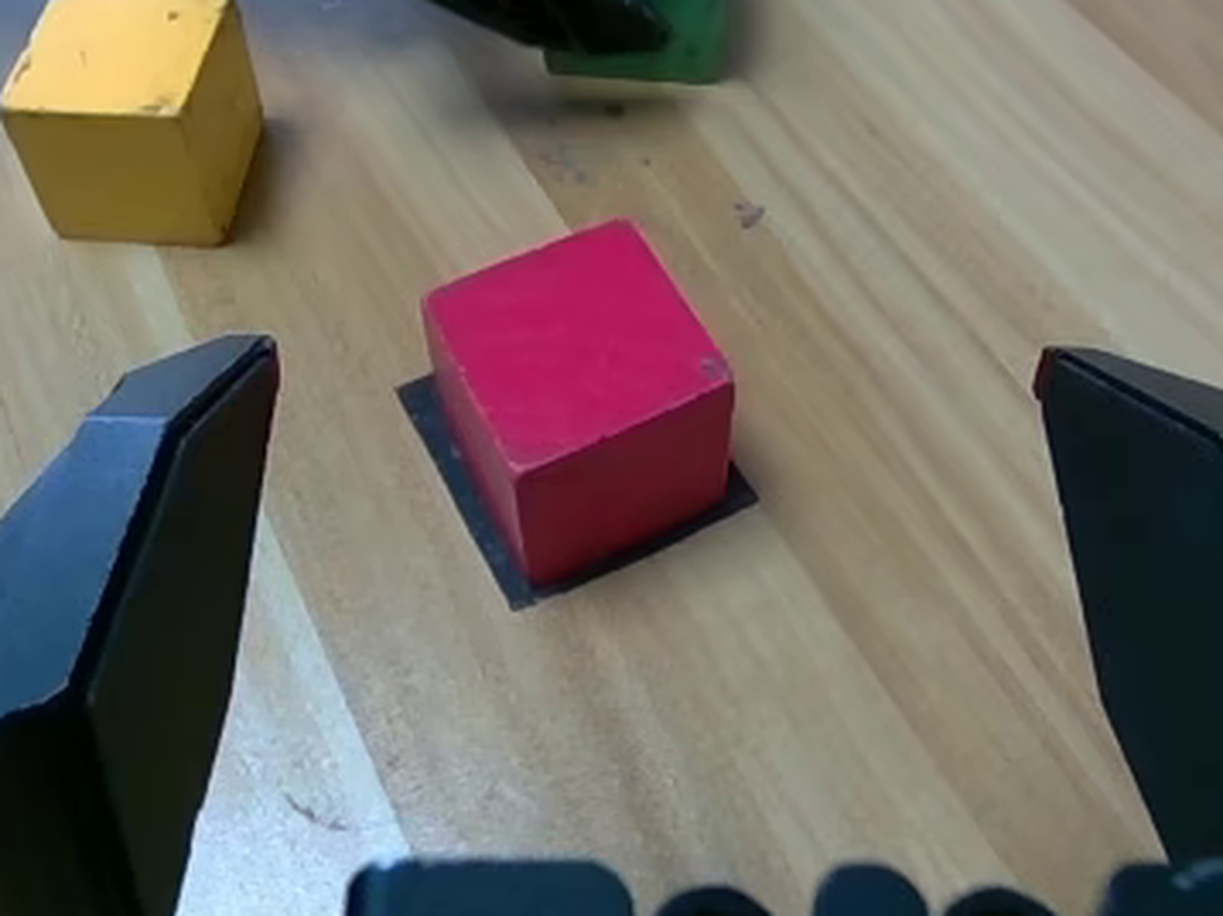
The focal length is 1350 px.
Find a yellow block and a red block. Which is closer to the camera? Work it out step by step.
Yellow block: at (138, 104), depth ≈ 26.6 cm
Red block: at (572, 381), depth ≈ 22.0 cm
Depths: 22.0 < 26.6
Closer: red block
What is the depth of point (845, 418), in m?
0.256
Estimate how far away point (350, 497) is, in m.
0.254
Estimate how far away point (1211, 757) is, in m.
0.098
